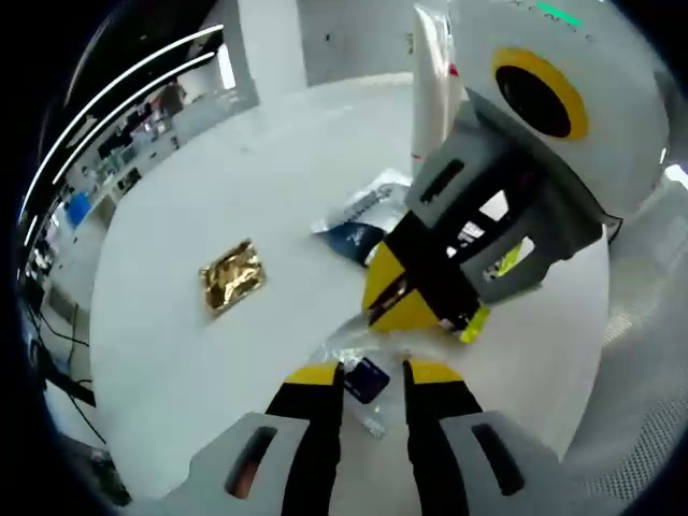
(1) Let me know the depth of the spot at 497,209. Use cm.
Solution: 20.0 centimeters
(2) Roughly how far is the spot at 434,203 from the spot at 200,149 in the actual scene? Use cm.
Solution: 68.5 centimeters
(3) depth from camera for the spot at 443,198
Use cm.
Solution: 9.4 centimeters
